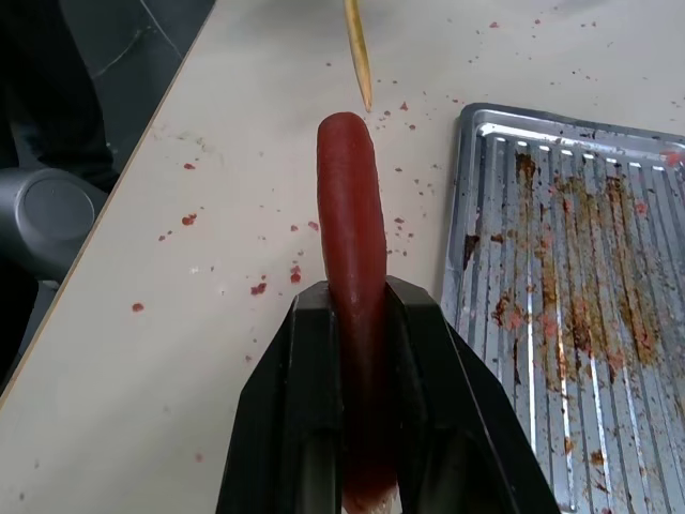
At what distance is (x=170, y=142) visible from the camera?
0.237m

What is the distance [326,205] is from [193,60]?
240 mm

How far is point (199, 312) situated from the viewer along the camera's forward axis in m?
0.181

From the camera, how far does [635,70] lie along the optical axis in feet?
0.961

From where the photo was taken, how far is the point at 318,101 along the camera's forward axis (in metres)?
0.260

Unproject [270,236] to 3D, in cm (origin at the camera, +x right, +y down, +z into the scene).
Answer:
(-3.2, -1.0, 20.4)

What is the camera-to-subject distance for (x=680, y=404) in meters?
0.167

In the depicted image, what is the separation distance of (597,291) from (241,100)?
22.1 centimetres

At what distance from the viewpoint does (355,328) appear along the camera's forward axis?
80 millimetres

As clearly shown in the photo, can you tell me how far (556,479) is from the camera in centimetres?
14.9

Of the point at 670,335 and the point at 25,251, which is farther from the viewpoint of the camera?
the point at 25,251

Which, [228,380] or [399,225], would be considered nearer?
[228,380]

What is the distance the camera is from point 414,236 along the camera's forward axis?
0.678 feet

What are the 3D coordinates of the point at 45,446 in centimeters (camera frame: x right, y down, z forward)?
(-10.5, 6.8, 14.9)

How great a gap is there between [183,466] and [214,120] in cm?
18.5

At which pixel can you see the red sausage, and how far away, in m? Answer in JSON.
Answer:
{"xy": [353, 252], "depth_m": 0.087}

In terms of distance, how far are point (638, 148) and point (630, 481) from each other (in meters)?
0.184
